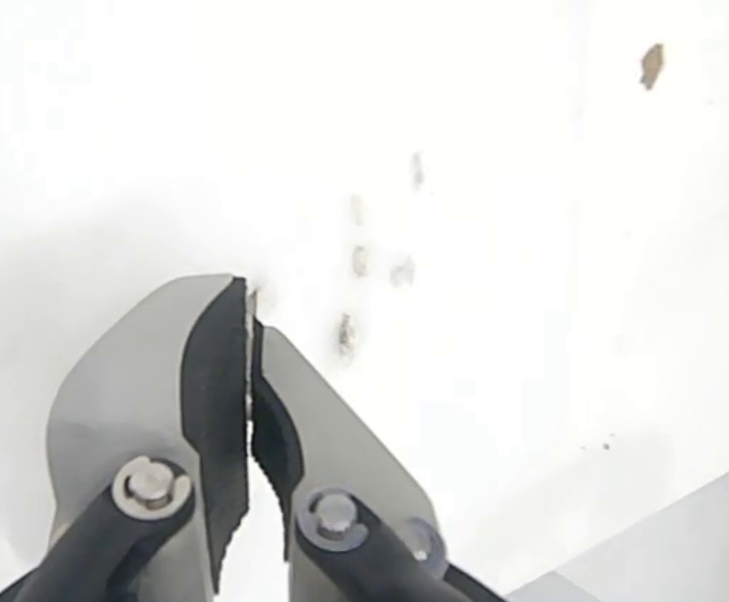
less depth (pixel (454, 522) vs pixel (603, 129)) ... Pixel (603, 129)
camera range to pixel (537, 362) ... 269 millimeters
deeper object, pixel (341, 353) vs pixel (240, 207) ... Pixel (341, 353)
